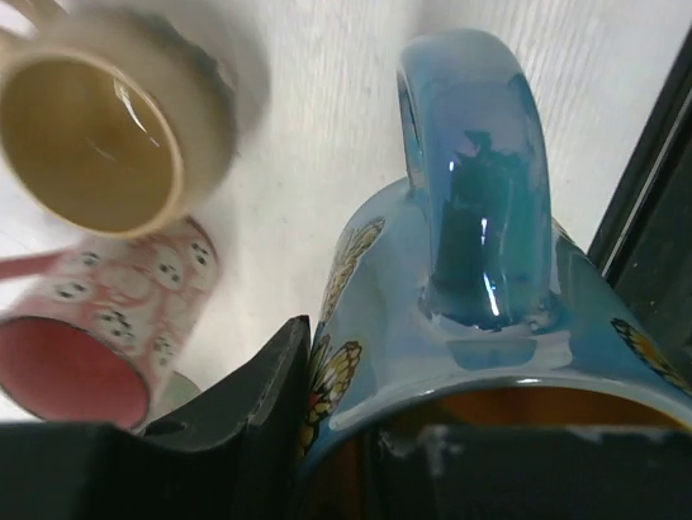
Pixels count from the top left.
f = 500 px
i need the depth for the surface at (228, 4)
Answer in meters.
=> about 0.251 meters
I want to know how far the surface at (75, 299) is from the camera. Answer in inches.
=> about 9.3 inches
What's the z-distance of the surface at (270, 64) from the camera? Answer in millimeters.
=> about 265 millimeters
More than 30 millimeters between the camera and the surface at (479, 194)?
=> yes
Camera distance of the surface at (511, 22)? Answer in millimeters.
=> about 241 millimeters
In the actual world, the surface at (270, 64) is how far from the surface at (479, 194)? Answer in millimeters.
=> about 217 millimeters
